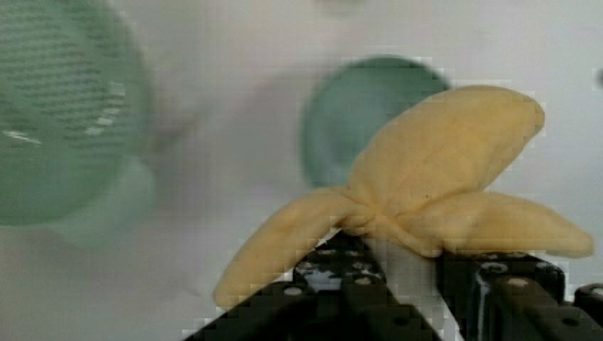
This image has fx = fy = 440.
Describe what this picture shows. A soft yellow object with three lobes is at a black gripper, above a pale surface with blurry green items on it.
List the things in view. Yellow lobed object, black gripper, green basket-like item, round green item, pale surface
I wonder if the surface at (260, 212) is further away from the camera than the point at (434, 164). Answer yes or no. Yes.
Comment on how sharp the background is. Blurry and out of focus
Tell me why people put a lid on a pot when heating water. A lid traps heat and steam, so the water boils faster.
